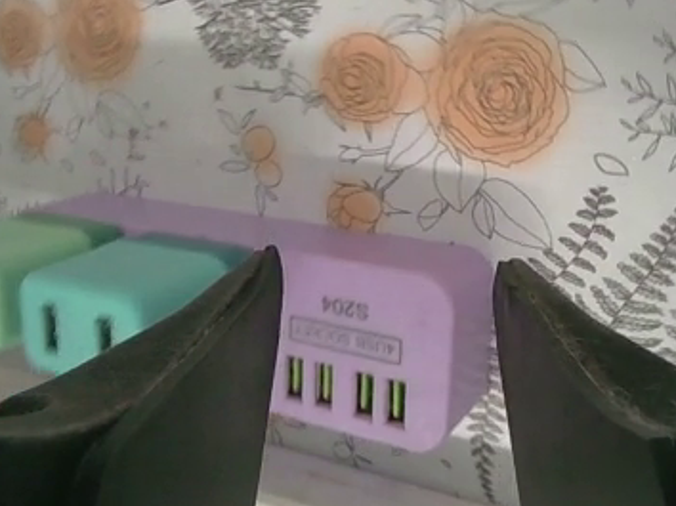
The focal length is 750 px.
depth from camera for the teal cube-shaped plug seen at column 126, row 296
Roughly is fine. 178 mm
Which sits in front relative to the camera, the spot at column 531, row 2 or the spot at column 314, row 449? The spot at column 531, row 2
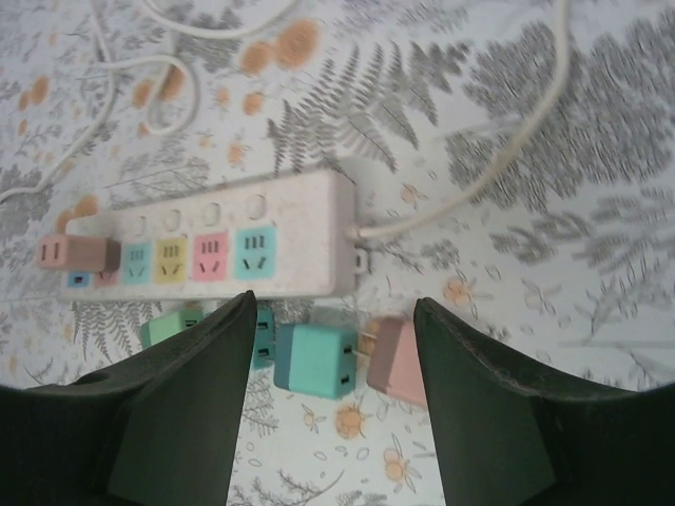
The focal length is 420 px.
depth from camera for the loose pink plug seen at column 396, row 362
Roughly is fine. 220 mm
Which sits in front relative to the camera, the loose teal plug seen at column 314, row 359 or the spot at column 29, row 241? The loose teal plug seen at column 314, row 359
